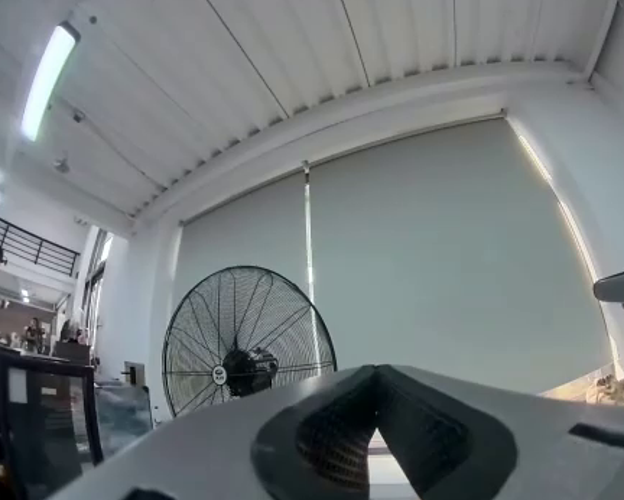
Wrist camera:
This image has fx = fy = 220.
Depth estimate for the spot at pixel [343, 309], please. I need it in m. 1.311
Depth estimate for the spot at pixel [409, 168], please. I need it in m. 1.432
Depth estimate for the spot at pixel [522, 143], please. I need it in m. 1.052
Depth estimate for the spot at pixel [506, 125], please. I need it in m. 1.159
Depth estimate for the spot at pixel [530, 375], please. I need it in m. 0.663
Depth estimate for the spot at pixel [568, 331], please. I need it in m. 0.611
